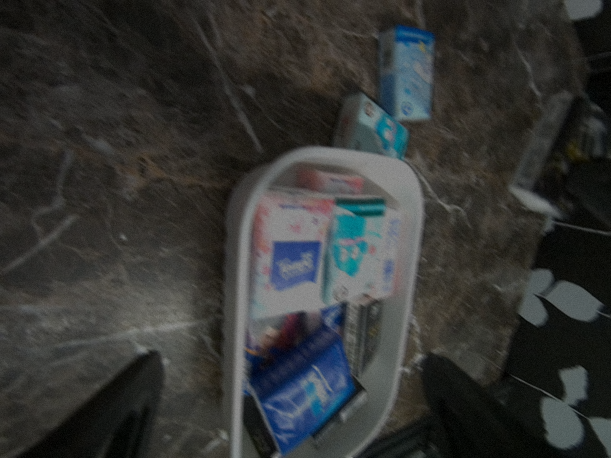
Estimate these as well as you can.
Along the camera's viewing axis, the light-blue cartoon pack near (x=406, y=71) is 0.230 metres out.
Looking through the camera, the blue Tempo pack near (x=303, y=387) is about 0.185 metres away.
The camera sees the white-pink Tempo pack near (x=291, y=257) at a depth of 0.155 metres.
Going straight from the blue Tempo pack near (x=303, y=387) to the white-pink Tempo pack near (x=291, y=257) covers 0.094 metres.
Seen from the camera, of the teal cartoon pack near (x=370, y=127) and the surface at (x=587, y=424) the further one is the surface at (x=587, y=424).
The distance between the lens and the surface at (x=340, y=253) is 0.178 metres.
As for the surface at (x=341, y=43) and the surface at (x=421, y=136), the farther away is the surface at (x=421, y=136).
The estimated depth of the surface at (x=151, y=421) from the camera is 0.088 metres.
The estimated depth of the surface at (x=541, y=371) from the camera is 0.672 metres.
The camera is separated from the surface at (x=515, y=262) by 0.566 metres.
